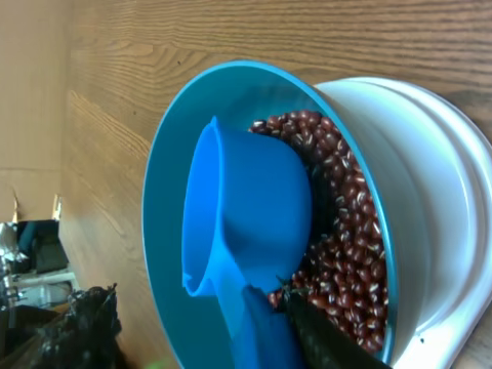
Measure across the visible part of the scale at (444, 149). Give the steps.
Real size ≈ 12.3 cm
Edges: (397, 81), (468, 335)
Size in the image = sqrt((468 - 397)^2 + (335 - 81)^2) = 264 px
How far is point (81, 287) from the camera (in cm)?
78.3
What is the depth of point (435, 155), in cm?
13.5
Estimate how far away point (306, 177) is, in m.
0.167
